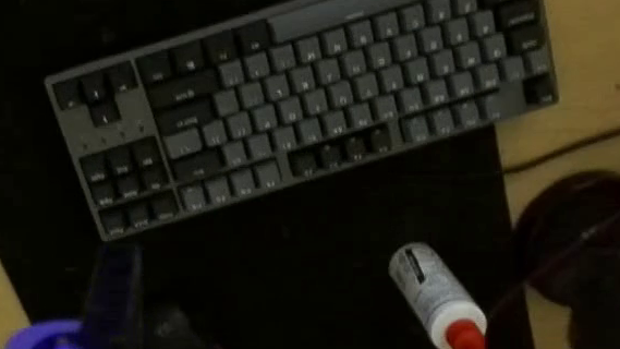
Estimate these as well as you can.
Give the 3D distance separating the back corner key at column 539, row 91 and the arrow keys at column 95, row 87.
329 mm
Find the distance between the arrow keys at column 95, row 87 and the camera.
561 mm
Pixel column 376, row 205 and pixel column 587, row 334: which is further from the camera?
pixel column 376, row 205
